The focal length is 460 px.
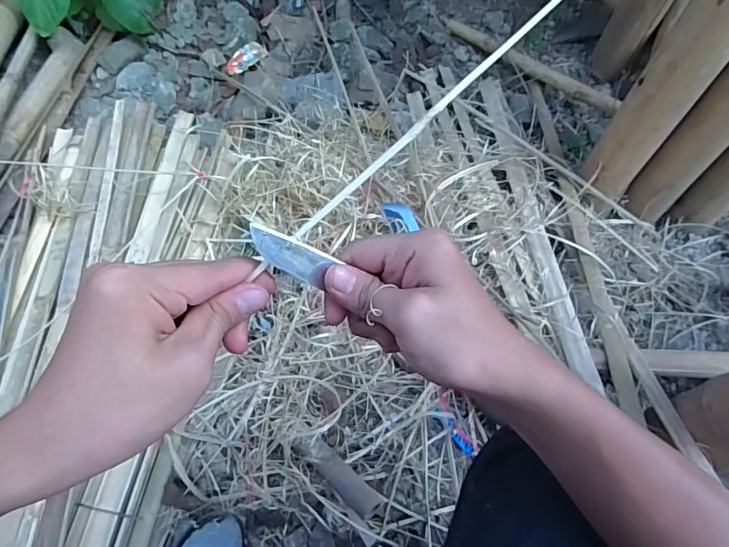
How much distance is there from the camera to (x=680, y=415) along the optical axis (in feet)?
2.02

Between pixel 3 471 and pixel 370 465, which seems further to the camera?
pixel 370 465

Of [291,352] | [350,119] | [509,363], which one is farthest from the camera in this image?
[350,119]

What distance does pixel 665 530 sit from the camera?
0.831 feet

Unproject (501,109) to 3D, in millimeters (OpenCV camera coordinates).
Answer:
(301, -368, 1065)

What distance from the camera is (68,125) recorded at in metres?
0.92

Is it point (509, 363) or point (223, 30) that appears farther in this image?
point (223, 30)

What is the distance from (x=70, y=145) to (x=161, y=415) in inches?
35.33

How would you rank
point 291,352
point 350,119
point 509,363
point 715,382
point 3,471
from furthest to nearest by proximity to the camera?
point 350,119, point 291,352, point 715,382, point 509,363, point 3,471

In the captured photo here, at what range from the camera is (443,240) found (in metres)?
0.24

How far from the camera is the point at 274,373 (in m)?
0.69

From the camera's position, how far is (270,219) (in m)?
0.79

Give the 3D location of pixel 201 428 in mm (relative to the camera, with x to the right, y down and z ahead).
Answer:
(-246, 233, 658)

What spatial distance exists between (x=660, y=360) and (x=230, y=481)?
0.66m

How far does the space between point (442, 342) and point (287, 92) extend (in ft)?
3.16

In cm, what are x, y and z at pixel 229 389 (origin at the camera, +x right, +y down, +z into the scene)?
(-21.1, 18.0, 68.5)

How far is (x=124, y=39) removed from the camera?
100.6 centimetres

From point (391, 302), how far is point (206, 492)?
54.0 cm

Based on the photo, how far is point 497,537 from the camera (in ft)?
1.08

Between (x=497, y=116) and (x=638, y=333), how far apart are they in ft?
1.74

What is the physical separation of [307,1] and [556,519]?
4.243 feet

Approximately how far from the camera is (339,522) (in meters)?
0.62
